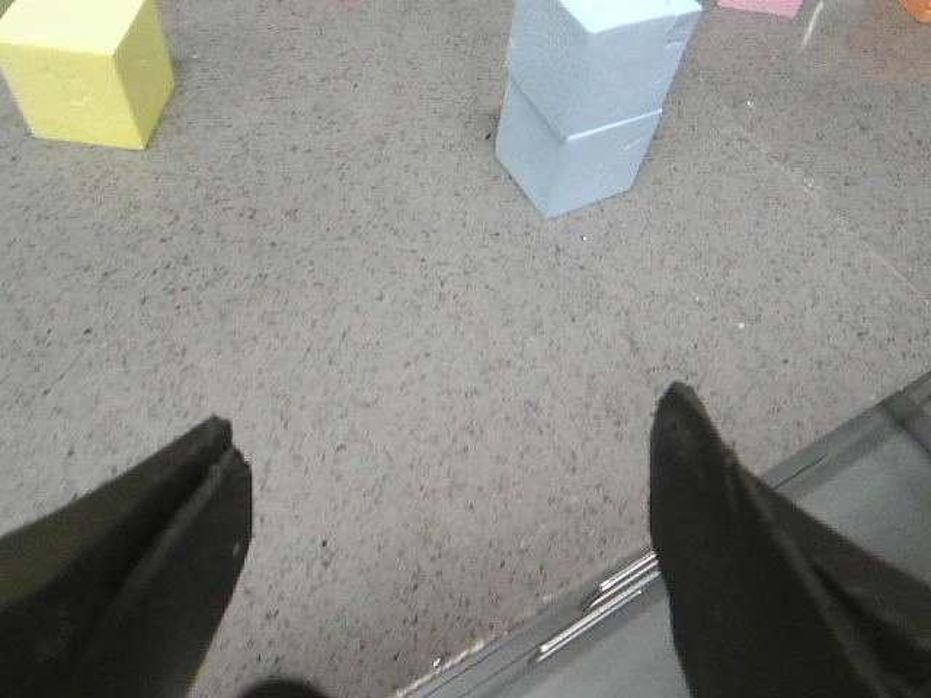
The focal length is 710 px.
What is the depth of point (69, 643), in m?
0.069
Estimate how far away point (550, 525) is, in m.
0.299
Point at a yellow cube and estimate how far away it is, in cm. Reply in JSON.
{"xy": [85, 64], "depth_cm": 35.1}
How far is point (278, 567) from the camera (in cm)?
27.8
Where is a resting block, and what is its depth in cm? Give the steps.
Location: (570, 173)
Opposite edges: (497, 142), (638, 171)
Size in the image = sqrt((638 - 497)**2 + (171 - 142)**2) = 144 px
True size ~ 8.1 cm
Depth = focal length * true size / size in the image = 710 * 8.1 / 144 = 39.9 cm
